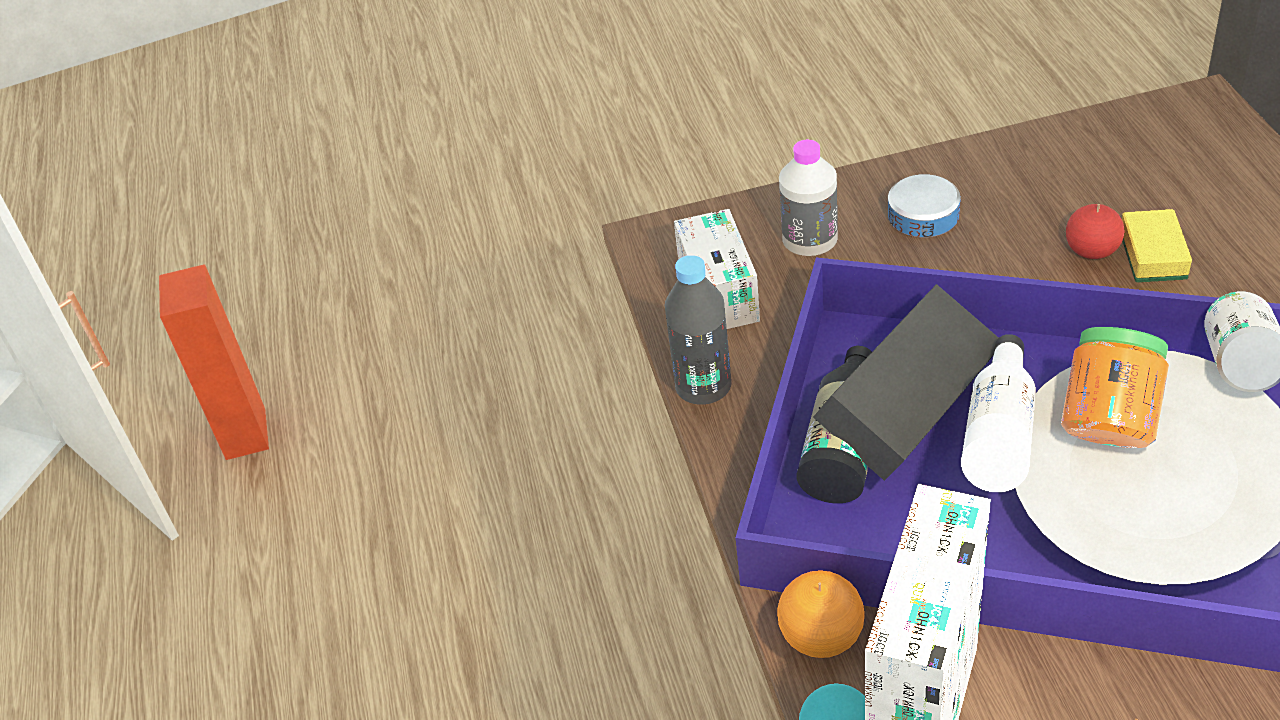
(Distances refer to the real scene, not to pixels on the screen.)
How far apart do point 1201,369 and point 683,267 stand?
20.65 inches

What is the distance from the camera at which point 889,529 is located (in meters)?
1.470

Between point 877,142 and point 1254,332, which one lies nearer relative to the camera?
point 1254,332

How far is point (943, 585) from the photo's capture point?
1159mm

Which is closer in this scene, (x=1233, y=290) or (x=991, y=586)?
(x=991, y=586)

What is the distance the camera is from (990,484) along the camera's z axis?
1358mm

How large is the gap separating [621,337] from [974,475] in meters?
1.502

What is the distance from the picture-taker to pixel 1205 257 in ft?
5.572

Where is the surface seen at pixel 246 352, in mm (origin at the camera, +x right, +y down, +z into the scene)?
(-766, -15, 2897)

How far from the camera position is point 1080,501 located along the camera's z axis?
1.427 metres

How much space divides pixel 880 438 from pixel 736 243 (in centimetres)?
35.2

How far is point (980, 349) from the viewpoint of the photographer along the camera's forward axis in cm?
154.2

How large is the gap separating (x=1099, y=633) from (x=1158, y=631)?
52mm

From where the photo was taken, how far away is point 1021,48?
333.4cm

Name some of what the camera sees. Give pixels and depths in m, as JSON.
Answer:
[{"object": "can", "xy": [1244, 341], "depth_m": 1.400}]

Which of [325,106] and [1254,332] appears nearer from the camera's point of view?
[1254,332]

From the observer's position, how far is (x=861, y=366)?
1475mm

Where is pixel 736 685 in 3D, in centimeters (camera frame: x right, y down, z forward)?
(14.6, 49.2, 225.1)
